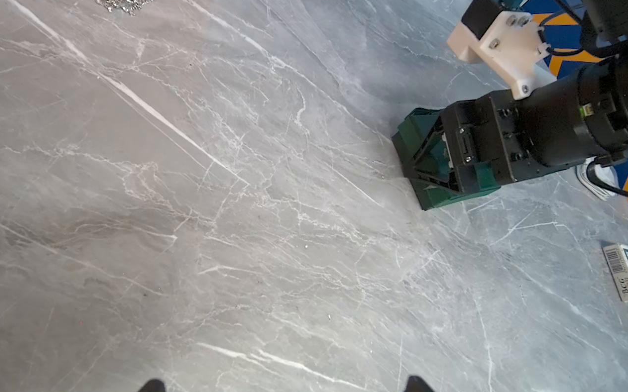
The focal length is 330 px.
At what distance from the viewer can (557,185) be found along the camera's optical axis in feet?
1.573

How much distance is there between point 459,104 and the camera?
0.885ft

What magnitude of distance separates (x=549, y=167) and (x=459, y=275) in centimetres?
11.6

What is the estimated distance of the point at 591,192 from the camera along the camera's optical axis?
51.6 cm

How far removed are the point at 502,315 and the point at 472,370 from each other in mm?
72

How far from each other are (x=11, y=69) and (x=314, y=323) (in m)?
0.267

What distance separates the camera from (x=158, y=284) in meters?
0.203

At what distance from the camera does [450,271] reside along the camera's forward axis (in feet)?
1.067

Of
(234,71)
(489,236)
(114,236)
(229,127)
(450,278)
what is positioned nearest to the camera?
(114,236)

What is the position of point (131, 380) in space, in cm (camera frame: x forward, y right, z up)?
(17.7, -10.4, -9.8)

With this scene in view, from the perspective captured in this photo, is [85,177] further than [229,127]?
No

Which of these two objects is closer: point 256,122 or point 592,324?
point 256,122

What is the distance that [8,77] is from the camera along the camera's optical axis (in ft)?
0.686

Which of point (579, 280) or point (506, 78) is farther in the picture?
point (579, 280)

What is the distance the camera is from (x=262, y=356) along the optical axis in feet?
0.709

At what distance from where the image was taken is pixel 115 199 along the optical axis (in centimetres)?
21.1

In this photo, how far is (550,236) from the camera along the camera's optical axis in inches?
16.76

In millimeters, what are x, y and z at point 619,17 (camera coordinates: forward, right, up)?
(201, 167, 92)

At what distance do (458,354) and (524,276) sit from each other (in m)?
0.136

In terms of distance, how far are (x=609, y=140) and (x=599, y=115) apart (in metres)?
0.017

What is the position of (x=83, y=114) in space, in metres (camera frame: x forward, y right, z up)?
(0.223, -0.162, 0.053)

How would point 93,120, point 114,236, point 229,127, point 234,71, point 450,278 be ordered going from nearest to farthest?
1. point 114,236
2. point 93,120
3. point 229,127
4. point 234,71
5. point 450,278

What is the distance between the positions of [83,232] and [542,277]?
44.0 centimetres
